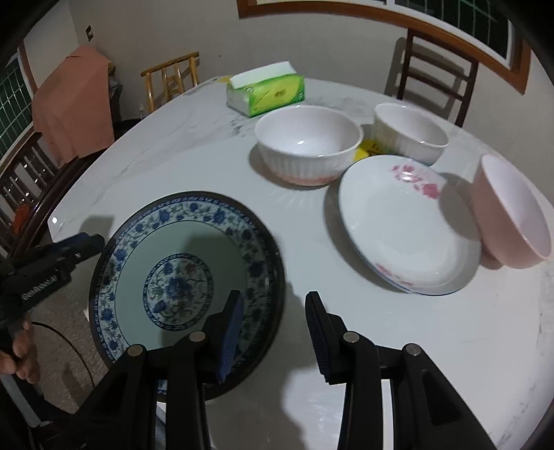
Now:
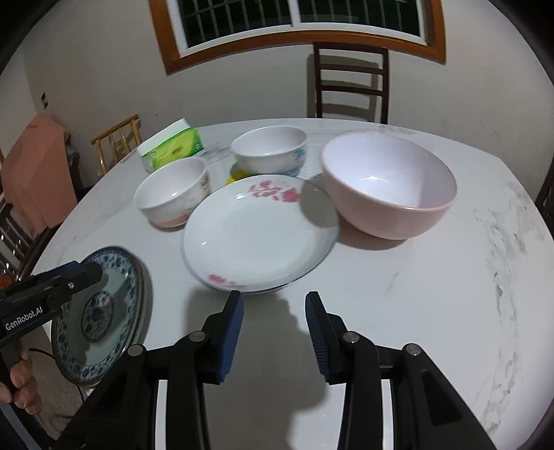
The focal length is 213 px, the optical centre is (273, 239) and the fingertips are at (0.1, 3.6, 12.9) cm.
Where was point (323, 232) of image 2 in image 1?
[463, 243]
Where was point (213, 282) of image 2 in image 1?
[382, 272]
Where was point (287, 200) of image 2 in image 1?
[427, 194]
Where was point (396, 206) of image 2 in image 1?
[529, 245]
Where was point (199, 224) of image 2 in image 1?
[351, 195]
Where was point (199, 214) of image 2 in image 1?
[350, 181]
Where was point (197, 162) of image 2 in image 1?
[339, 118]
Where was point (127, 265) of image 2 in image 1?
[242, 224]
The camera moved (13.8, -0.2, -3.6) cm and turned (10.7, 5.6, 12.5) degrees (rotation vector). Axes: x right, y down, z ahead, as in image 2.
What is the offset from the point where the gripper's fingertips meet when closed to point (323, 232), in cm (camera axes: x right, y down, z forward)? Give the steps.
Same point in image 1: (463, 243)
Lens distortion: too large to triangulate
Depth by eye ~ 22.1 cm
Right of the camera = (x - centre x) * depth / focal length = (323 - 273) * 22.1 / 213 = 5.2 cm
Down from the camera = (y - centre y) * depth / focal length = (232 - 239) * 22.1 / 213 = -0.7 cm
Offset = (right, down, depth) - fingertips = (5.2, -0.7, 22.1) - (0.1, 3.6, 12.9) = (5.1, -4.3, 9.2) cm
Between the fingers? no
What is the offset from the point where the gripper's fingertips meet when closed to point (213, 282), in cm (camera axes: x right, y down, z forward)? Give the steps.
Same point in image 1: (382, 272)
Lens distortion: too large to triangulate
Depth by eye ~ 18.8 cm
Right of the camera ~ -5.5 cm
Down from the camera ~ 4.0 cm
Offset = (right, down, depth) - fingertips = (-5.5, 4.0, 18.8) - (0.1, 3.6, 12.9) = (-5.6, 0.4, 5.9) cm
Between the fingers? no
